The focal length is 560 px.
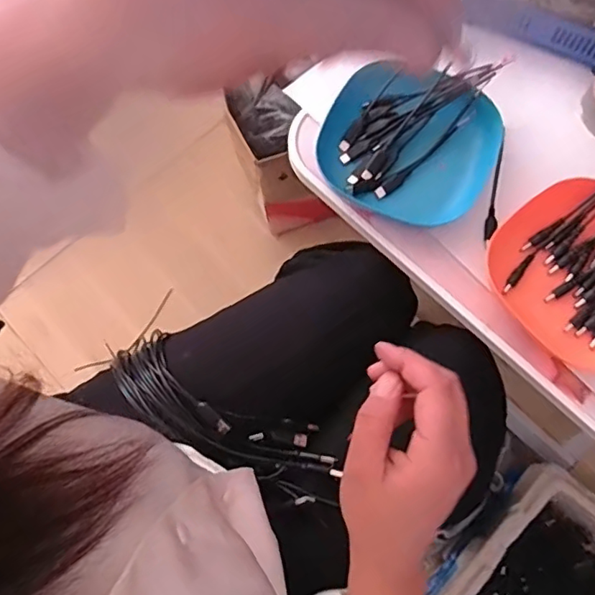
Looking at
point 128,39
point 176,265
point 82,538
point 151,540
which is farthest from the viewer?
point 176,265

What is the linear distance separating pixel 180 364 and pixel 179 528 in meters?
0.24

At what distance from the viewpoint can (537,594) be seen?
2.374 ft

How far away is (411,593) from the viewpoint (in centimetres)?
32.1

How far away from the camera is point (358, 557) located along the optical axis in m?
0.32

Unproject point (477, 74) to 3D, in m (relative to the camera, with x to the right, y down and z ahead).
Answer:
(0.148, -0.182, 0.472)

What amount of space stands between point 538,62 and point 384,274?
0.23m

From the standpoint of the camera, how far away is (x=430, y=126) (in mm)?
483

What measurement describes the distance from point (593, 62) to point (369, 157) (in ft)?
0.70

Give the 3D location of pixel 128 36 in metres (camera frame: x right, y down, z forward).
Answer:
(-0.057, -0.088, 0.198)

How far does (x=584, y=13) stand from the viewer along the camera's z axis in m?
0.49

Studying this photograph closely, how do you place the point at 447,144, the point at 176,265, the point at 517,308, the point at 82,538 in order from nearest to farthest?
the point at 82,538 < the point at 517,308 < the point at 447,144 < the point at 176,265

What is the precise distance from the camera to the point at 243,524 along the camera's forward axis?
1.186ft

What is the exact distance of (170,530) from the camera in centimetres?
28.8

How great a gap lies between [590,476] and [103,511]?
766 mm

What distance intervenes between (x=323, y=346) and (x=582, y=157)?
279 mm

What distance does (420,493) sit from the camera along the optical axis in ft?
0.99

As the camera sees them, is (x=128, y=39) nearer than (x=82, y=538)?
Yes

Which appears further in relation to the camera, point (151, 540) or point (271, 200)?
point (271, 200)

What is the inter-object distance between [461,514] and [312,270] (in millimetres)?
463

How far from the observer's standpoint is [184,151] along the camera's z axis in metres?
1.10

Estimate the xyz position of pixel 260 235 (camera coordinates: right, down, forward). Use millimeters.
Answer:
(-72, -120, 1117)

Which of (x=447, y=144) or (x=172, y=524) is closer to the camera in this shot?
(x=172, y=524)
